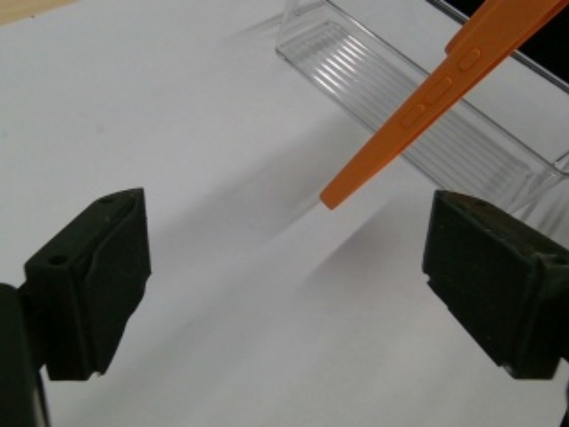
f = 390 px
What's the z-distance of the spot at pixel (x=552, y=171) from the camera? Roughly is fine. Approx. 269 millimetres.
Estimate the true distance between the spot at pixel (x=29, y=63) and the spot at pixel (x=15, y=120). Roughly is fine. Approx. 61 millimetres.
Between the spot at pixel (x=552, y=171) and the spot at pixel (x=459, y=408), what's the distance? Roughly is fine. Approx. 167 millimetres.
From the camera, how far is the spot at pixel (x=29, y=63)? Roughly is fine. Approx. 294 millimetres.
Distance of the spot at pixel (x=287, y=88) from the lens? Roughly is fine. Approx. 348 millimetres.
